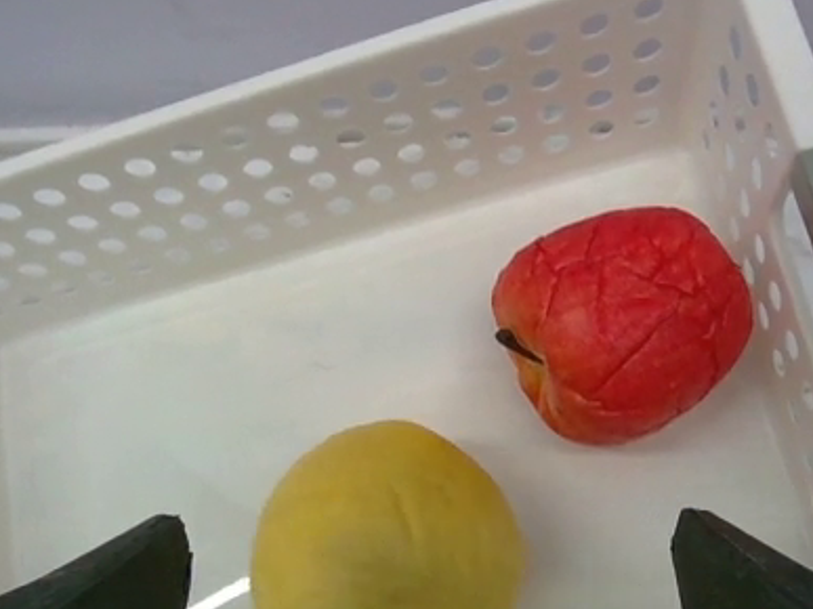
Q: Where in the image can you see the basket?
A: (776,103)
